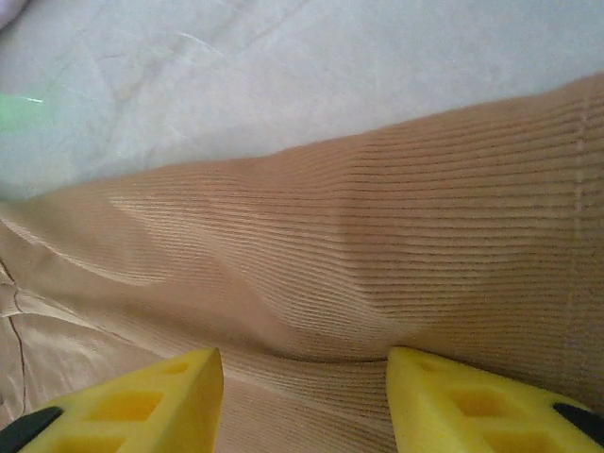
Estimate the camera's range to the spot at pixel column 157, row 86.
5.8 in from the camera.

Estimate the camera's range to the spot at pixel column 367, row 159.
3.3 in from the camera.

Estimate the camera's range to the spot at pixel column 137, row 95.
6.1 in from the camera.

Estimate the camera's range to the spot at pixel column 365, row 88.
3.8 in from the camera.

Estimate the camera's range to the spot at pixel column 133, row 322.
7.0 in from the camera.

Estimate the camera's range to the spot at pixel column 46, row 373.
11.5 in from the camera.

Tell me the distance between the camera and the spot at pixel column 117, row 373.
Close to 8.3 in.

